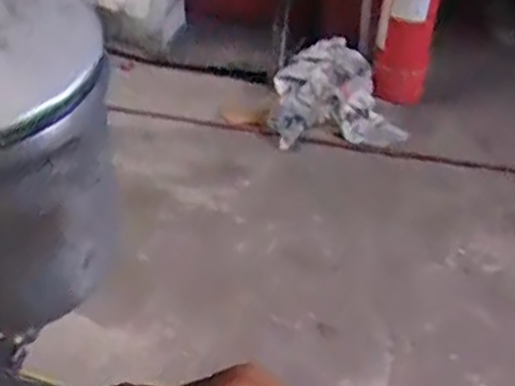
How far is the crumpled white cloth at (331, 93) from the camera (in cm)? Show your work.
Endpoints: (272, 129), (401, 129)
Actual span ≈ 29.9 cm
Span in the image = 401 - 272 = 129 px
Focal length ≈ 690 px
Distance from the camera = focal length × actual span / span in the image = 690 × 29.9 / 129 = 159.9 cm
